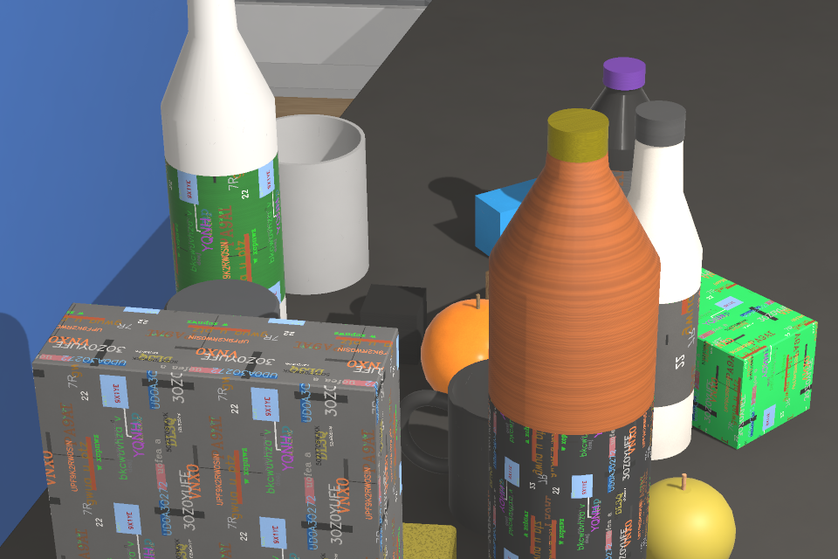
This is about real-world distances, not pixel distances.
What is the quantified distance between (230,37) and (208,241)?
14.0cm

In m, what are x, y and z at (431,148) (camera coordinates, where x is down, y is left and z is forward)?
(-0.112, -0.011, 1.673)

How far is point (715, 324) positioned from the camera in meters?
1.270

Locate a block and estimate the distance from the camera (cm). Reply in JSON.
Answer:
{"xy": [399, 314], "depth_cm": 134.4}

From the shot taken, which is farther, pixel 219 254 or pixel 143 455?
pixel 219 254

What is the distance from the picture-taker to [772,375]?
1259 millimetres

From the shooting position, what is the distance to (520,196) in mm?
1491

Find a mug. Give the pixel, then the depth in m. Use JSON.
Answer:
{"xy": [322, 203], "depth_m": 1.418}

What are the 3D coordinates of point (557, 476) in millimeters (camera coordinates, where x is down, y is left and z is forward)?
(102, -72, 1014)

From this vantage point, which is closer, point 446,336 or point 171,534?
point 171,534

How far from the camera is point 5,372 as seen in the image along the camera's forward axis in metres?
1.940

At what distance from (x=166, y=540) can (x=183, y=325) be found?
0.111 meters

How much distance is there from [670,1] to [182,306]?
3.084 ft

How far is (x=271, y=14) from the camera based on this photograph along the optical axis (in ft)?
7.939

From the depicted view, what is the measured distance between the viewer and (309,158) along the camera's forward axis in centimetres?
149.4

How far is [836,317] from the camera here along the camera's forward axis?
1.411 m

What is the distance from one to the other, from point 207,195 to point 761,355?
0.376 meters

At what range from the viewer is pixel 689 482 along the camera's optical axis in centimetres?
113.2

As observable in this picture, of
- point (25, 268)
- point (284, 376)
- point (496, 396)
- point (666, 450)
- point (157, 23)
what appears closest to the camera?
point (284, 376)
